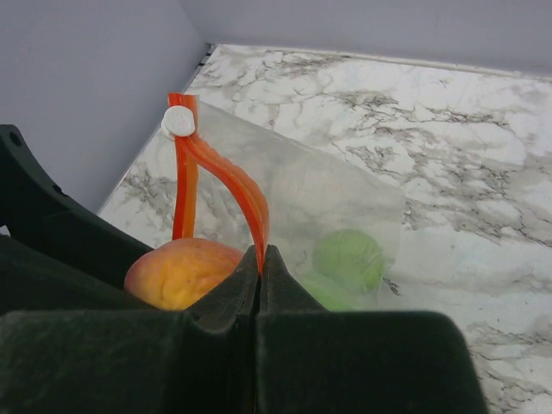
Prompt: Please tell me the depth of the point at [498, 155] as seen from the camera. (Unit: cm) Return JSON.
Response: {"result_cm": 40.8}

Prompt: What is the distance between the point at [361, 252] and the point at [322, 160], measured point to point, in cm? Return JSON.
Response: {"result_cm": 16.0}

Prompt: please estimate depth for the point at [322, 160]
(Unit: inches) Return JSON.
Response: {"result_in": 19.7}

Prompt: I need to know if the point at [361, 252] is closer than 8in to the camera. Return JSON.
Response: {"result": false}

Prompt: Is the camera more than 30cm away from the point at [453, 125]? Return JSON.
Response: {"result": true}

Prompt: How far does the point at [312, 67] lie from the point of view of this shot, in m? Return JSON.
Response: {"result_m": 0.595}

